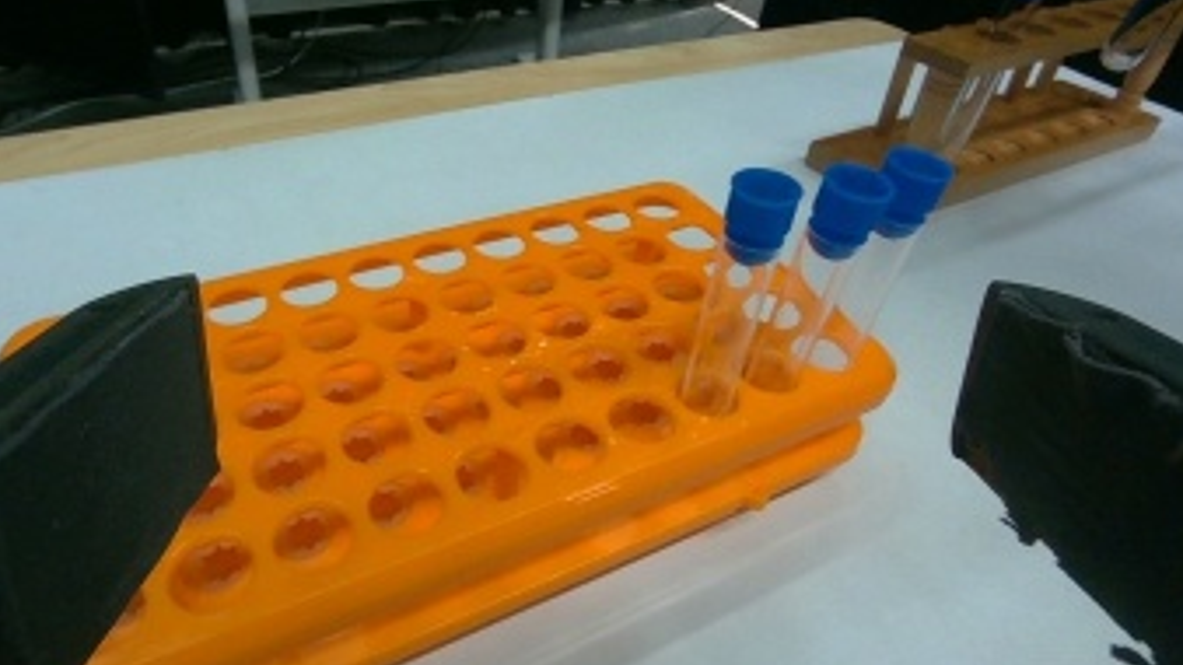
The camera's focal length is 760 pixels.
With the gripper at the image centre, which of its sides is more likely to bump the blue-capped test tube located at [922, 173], left or right?
right
Would the blue-capped test tube be cut away before the middle if you cropped the photo bit by bit from its left side?
no
